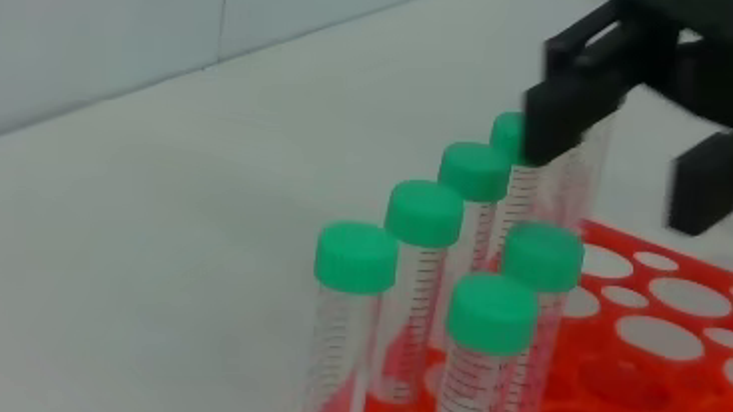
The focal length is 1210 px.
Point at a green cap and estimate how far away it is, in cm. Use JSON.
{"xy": [492, 307], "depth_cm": 29.0}
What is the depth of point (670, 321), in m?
0.421
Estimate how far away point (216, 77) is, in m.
0.718
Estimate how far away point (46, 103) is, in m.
0.634
